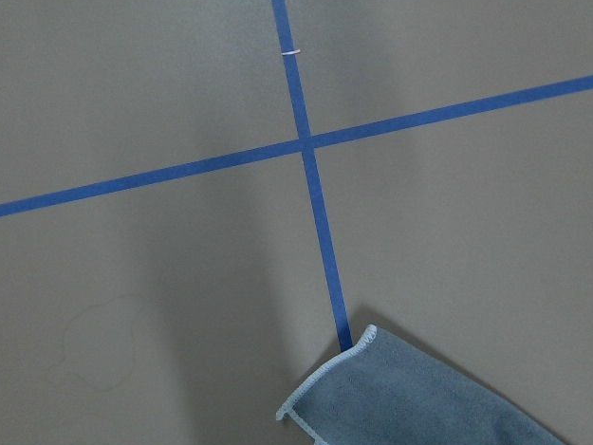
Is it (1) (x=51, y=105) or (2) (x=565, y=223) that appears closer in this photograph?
(2) (x=565, y=223)

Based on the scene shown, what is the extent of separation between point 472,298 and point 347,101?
0.592 feet

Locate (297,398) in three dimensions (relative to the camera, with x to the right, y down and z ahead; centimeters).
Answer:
(0.1, 13.7, 34.1)

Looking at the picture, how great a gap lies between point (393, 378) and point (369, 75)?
233mm

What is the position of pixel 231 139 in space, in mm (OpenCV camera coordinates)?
(-52, -66, 349)

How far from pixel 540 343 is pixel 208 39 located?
35.0cm

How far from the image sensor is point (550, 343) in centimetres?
33.3

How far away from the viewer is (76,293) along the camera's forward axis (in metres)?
0.361

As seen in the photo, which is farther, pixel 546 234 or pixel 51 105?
pixel 51 105

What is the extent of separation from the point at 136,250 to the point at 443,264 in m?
0.244

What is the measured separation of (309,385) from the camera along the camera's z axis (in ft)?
1.116

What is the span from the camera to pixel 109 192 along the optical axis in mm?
357

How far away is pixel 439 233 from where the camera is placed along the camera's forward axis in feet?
1.108

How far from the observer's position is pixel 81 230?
359 millimetres

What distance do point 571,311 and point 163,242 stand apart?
32.1 cm

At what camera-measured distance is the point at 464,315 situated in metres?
0.338

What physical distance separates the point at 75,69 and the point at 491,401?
1.368ft

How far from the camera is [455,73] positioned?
334 mm

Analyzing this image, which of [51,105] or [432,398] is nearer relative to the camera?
[432,398]

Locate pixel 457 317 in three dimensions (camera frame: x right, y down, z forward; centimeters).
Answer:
(12.5, 7.3, 33.8)

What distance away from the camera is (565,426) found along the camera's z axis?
0.333 meters
